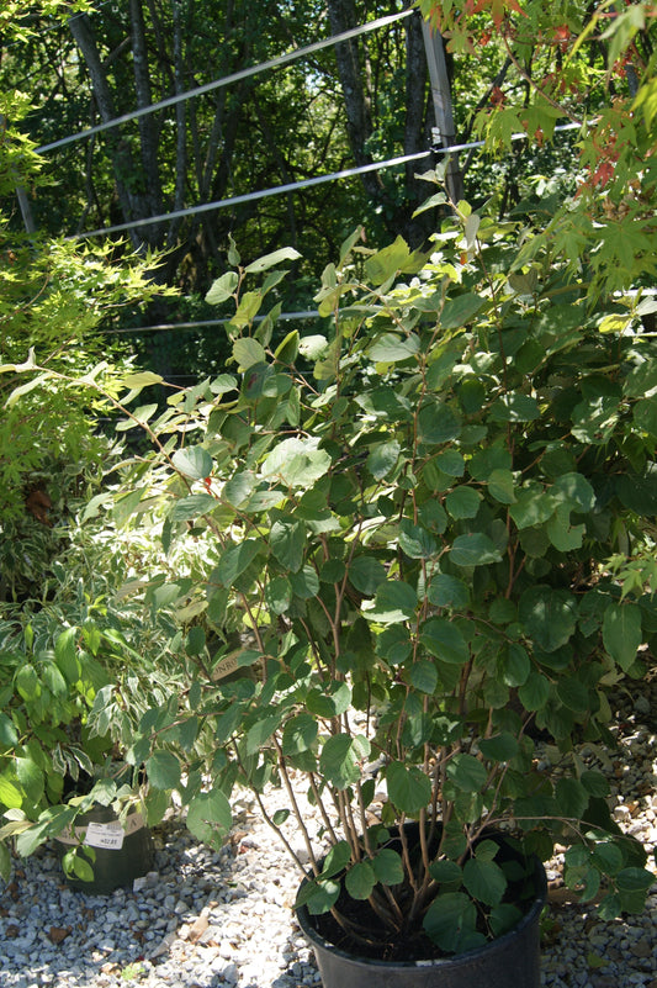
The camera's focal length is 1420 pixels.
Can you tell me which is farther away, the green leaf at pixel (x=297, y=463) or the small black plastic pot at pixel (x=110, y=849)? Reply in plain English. The small black plastic pot, it's more distant.
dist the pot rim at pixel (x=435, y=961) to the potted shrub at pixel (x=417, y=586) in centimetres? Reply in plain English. approx 59 cm
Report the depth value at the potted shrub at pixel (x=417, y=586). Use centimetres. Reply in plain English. Depth: 218 cm.
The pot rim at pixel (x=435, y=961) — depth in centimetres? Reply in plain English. Estimated at 223 cm.
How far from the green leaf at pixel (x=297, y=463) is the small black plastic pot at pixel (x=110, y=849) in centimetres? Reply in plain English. Around 137 cm, point to point.
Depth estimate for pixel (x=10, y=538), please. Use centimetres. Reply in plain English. It's about 350 cm away.
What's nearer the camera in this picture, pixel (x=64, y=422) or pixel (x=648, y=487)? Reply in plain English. pixel (x=648, y=487)
